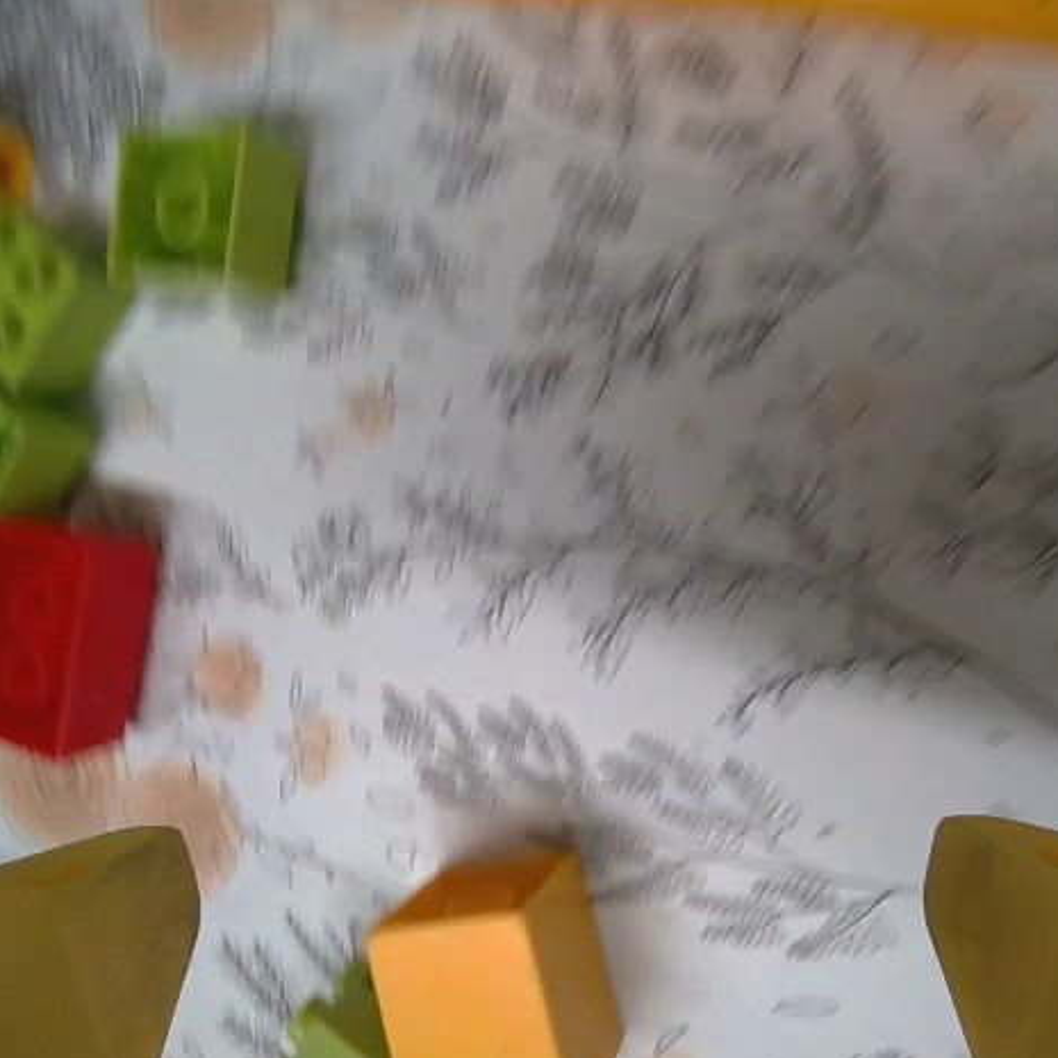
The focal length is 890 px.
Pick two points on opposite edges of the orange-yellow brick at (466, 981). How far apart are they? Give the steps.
Real span: about 4.2 cm
Edge pixels: (379, 1001), (601, 952)
Span in the image = sqrt((601 - 379)^2 + (1001 - 952)^2) = 227 px
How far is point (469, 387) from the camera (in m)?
0.185
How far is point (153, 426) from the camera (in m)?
0.210
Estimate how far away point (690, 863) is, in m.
0.170
